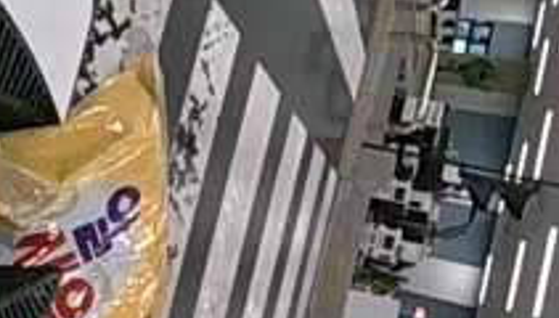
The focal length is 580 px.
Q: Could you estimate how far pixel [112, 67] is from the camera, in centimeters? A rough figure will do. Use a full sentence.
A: Pixel [112, 67] appears at a camera distance of 185 centimeters.
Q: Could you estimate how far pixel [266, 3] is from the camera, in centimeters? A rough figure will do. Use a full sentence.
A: Pixel [266, 3] appears at a camera distance of 313 centimeters.
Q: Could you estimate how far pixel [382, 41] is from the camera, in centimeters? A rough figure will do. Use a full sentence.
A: Pixel [382, 41] appears at a camera distance of 656 centimeters.
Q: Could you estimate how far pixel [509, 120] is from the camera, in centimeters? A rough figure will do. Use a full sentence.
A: Pixel [509, 120] appears at a camera distance of 1375 centimeters.
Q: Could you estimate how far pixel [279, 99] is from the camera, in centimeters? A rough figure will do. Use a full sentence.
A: Pixel [279, 99] appears at a camera distance of 370 centimeters.
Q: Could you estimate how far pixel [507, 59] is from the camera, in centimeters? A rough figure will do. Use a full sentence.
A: Pixel [507, 59] appears at a camera distance of 1391 centimeters.
